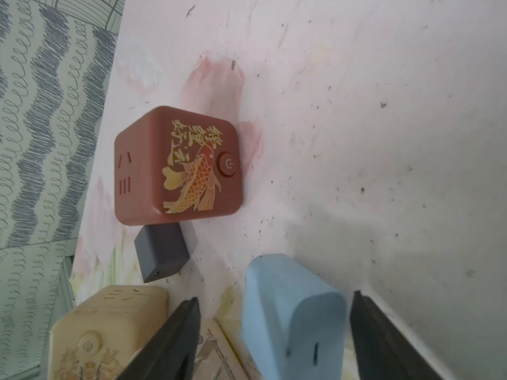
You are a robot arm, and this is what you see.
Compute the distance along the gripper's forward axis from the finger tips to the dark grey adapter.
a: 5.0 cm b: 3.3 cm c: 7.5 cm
c

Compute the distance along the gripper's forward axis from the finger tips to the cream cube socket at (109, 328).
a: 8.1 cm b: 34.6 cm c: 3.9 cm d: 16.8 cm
c

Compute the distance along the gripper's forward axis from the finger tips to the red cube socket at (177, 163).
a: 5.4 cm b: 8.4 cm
a

